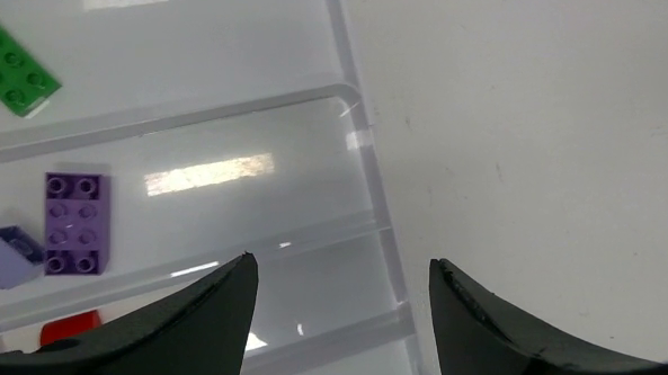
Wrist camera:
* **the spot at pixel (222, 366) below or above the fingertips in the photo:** below
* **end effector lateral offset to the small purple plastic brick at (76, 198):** left: 7 in
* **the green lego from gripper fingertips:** 10 in
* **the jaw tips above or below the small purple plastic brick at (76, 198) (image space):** below
